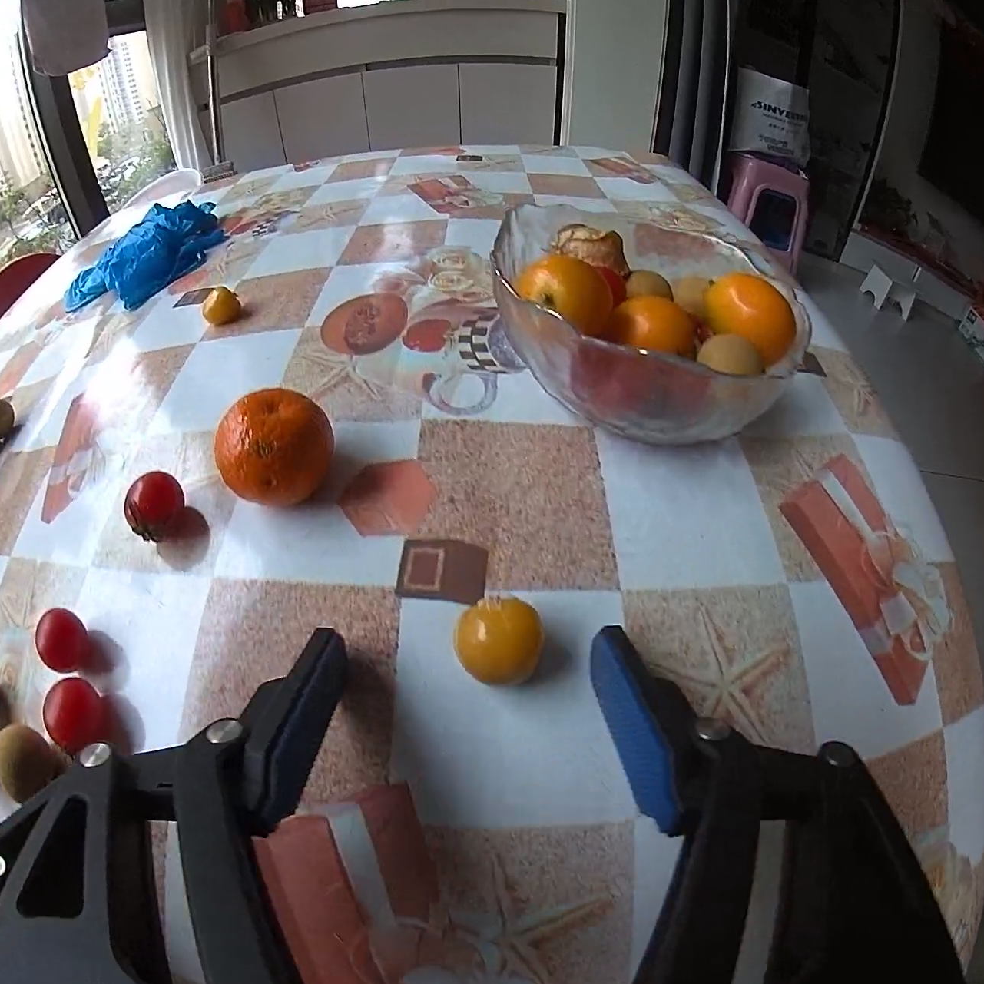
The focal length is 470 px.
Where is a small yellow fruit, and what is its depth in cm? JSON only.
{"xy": [497, 639], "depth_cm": 10.6}
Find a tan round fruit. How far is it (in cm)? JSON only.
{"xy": [731, 355], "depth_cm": 12.8}
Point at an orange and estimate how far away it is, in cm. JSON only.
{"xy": [275, 438], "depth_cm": 12.9}
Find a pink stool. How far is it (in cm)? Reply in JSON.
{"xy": [766, 192], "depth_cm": 99.9}
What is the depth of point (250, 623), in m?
0.128
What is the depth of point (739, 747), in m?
0.065
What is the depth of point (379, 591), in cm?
13.4
